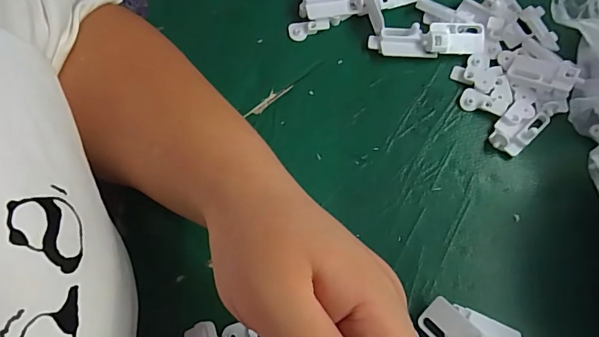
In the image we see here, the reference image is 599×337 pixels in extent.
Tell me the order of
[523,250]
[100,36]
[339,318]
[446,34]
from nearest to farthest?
[339,318]
[100,36]
[523,250]
[446,34]

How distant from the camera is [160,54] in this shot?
0.272 metres

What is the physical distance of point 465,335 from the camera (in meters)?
0.266

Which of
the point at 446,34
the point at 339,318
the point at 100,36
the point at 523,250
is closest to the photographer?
the point at 339,318

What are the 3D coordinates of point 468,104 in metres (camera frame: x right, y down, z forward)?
(0.134, -0.051, 0.339)

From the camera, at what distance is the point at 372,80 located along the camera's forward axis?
349mm

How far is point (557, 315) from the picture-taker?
294mm

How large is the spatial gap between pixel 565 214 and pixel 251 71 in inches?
10.57

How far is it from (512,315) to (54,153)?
0.951 ft

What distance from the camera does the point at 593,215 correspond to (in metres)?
0.327

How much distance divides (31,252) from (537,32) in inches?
15.14

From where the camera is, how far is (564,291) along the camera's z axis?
30.3 centimetres

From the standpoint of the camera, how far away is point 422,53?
35.3 cm

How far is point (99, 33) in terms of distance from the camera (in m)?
0.273

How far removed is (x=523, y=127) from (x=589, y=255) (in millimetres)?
106

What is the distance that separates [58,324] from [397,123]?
0.849 feet

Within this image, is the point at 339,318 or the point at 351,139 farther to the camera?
the point at 351,139

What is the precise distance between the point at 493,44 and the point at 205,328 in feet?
1.023

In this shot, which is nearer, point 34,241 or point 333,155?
point 34,241

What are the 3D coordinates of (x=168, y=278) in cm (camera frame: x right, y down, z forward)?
(-9.1, 7.7, 29.8)

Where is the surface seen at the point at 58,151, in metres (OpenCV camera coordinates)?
(-0.111, -0.008, 0.198)

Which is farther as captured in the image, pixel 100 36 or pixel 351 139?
pixel 351 139

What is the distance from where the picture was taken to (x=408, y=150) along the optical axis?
1.079 ft
